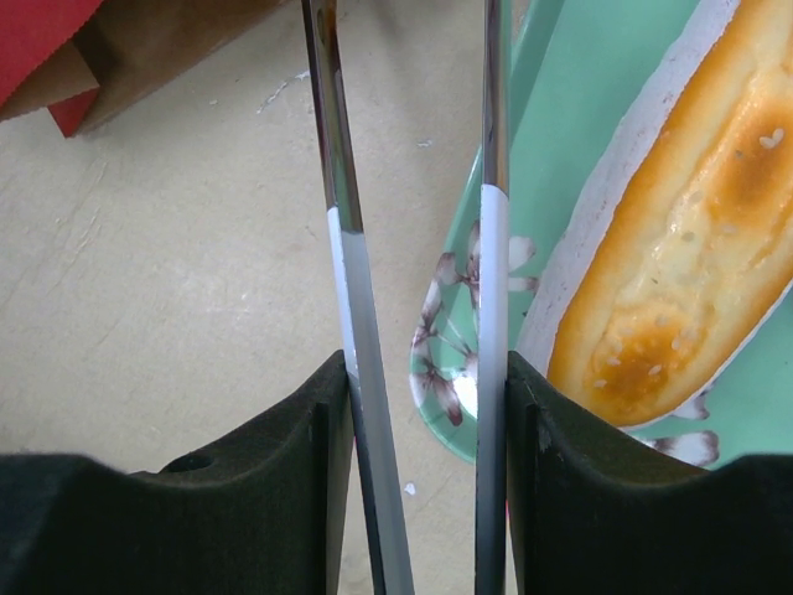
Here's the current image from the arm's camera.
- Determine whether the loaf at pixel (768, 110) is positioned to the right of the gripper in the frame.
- Yep
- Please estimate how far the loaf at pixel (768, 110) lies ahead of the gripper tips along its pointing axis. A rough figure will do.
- Estimated 2 in.
